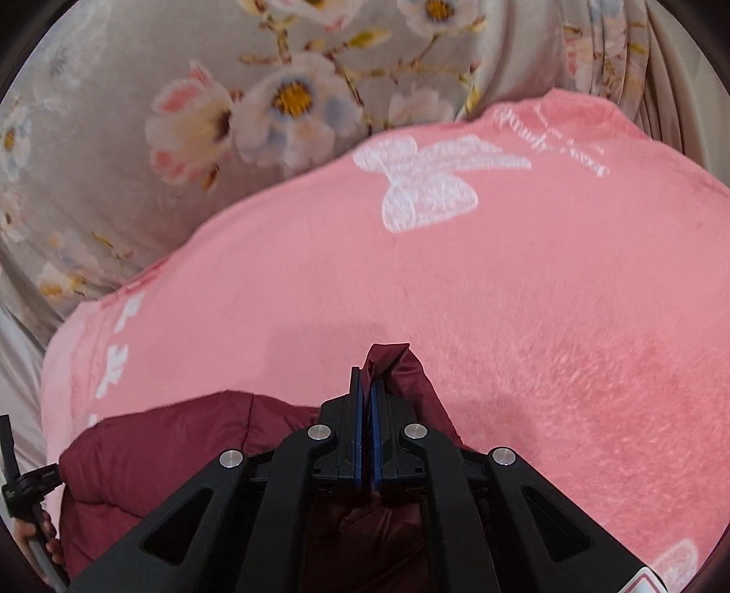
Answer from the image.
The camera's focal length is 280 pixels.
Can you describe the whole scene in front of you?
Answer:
A pink blanket with white printed shapes and lettering is spread over a grey floral fabric. A dark maroon garment lies on it, with part of it raised between the black gripper fingers in front. At the left edge, a hand holds another black device next to the garment.
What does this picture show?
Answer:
It shows black gripper fingers at a maroon garment on a pink blanket, with grey floral fabric behind it.
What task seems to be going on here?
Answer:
Handling or folding a maroon garment
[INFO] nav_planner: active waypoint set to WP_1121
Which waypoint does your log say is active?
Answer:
The active waypoint is WP_1121.
If you measured straight from the grey floral bedsheet at 160,137 to the pink blanket at 525,297 with a ruler, what would you get?
Answer:
531 millimeters.
